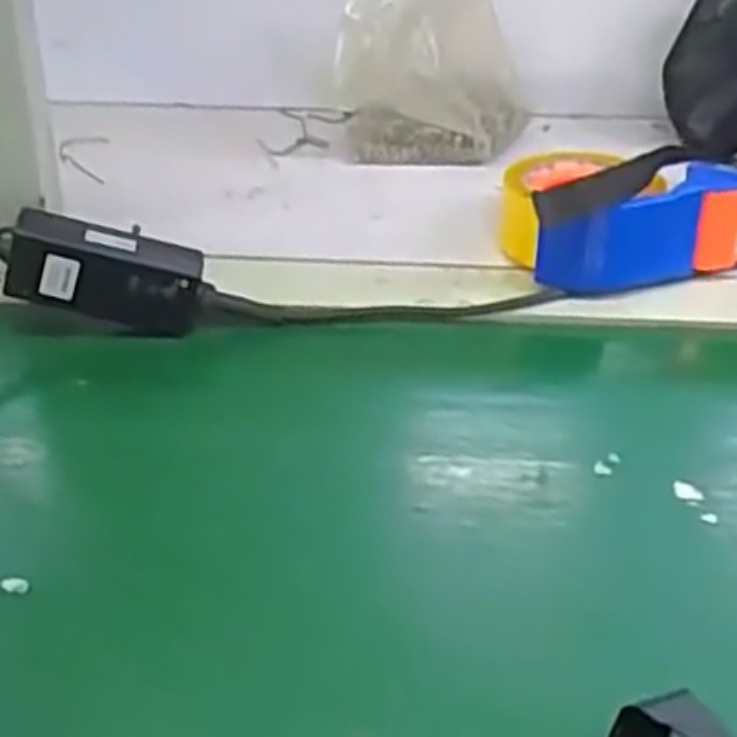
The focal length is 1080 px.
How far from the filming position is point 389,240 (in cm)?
76.8

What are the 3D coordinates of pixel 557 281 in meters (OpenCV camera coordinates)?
(0.124, -0.058, 0.724)

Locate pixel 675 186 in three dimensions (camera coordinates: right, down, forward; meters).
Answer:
(0.203, -0.121, 0.727)

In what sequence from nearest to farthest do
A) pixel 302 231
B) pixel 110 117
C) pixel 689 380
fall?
pixel 689 380 < pixel 302 231 < pixel 110 117

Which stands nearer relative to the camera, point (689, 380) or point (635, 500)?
point (635, 500)

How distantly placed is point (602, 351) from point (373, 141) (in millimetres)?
256

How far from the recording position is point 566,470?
1.980ft

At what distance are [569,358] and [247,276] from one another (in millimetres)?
214

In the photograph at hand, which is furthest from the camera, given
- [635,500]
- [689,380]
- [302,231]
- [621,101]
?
[621,101]

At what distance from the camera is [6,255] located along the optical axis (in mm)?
643

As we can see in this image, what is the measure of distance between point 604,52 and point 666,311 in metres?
0.371

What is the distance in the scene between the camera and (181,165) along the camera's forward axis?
0.844m

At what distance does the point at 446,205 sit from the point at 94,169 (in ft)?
0.902

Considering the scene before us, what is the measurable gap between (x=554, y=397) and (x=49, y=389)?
12.23 inches

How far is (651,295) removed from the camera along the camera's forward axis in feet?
2.415

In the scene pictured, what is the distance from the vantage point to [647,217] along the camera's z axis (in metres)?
0.717

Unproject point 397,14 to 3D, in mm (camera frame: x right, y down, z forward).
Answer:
(21, -257, 777)

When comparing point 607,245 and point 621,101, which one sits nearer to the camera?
point 607,245

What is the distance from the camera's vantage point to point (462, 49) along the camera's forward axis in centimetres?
81.2

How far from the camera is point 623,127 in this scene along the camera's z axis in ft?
2.966

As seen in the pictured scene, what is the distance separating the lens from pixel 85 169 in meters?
0.826

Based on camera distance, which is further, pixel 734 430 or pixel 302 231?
pixel 302 231

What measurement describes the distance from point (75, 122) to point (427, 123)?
28.5cm
